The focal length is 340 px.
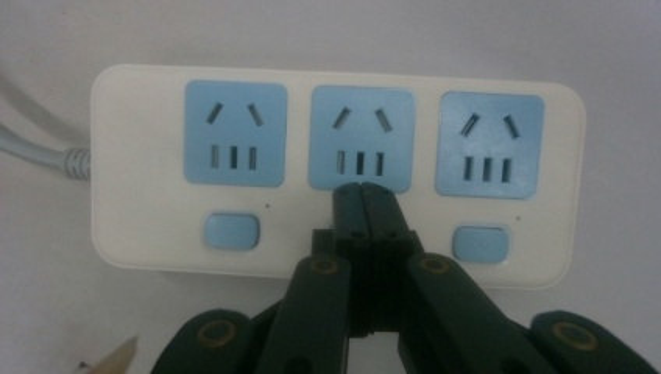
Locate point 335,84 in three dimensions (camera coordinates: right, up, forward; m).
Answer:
(0.002, 0.033, 0.110)

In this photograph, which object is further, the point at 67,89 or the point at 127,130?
the point at 67,89

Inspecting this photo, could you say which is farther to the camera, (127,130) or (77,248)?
(77,248)

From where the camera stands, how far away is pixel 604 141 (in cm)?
14.0

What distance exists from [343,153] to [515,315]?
0.353 feet

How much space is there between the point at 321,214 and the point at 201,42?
88mm

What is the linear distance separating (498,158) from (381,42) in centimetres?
6.6

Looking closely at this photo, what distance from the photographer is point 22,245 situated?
0.15m

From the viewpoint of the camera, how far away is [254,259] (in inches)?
4.52

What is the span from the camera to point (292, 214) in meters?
0.11

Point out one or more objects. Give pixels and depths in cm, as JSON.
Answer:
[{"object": "strip", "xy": [335, 94], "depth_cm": 11.0}]

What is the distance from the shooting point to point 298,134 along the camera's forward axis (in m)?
0.11

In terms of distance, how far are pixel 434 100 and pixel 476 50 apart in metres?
0.05

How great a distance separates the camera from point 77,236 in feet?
0.48

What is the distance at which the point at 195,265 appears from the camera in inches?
4.55

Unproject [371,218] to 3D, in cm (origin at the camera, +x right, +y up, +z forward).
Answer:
(1.0, -0.8, 8.0)

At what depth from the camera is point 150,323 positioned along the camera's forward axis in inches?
5.85

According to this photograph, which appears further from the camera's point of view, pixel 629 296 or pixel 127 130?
pixel 629 296
